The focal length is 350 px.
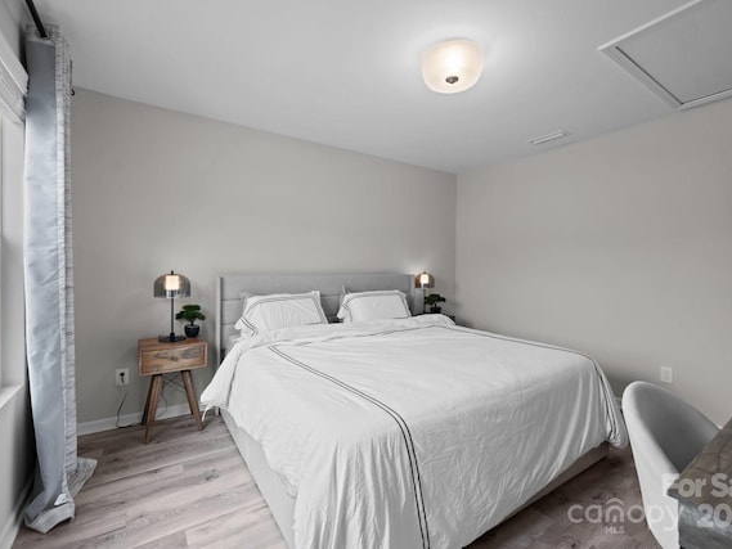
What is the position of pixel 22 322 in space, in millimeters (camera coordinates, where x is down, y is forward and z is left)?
(228, 1780, 1632)

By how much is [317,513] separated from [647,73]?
2.99 meters

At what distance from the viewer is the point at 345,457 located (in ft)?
3.84

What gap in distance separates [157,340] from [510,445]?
8.15 feet

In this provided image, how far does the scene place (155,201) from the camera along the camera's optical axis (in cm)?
284

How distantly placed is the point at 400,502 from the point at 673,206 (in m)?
3.12

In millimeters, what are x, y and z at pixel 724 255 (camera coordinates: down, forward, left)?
(-142, 2495, -2662)

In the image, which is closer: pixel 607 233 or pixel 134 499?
pixel 134 499

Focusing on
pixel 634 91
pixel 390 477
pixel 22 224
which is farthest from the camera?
pixel 634 91

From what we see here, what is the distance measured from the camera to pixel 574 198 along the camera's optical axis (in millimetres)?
3402

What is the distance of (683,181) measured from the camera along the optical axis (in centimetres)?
268

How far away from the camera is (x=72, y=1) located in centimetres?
176

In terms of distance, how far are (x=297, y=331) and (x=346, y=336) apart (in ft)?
1.19

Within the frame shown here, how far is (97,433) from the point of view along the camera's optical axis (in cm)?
262

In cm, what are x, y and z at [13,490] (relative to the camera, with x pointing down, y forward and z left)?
(98, 169, 159)

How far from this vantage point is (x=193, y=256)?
2.97 m

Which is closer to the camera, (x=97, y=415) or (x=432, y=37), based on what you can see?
(x=432, y=37)

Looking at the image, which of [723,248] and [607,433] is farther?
[723,248]

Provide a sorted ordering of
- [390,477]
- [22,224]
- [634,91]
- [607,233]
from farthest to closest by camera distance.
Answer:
[607,233] > [634,91] > [22,224] > [390,477]

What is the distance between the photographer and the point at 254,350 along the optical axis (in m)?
2.34

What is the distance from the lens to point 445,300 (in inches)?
171

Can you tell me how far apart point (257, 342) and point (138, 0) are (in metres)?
1.92

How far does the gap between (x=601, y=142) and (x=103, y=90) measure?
4067mm
